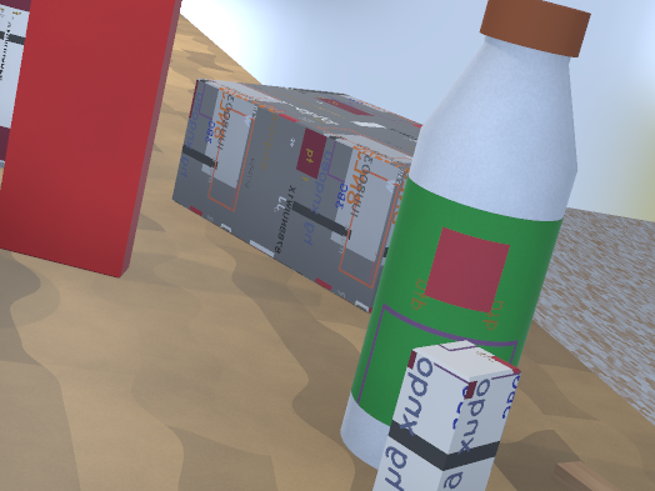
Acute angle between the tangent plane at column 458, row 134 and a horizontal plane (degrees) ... 69
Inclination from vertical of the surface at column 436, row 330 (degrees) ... 0
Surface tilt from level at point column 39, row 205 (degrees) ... 90
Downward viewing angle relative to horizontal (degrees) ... 16
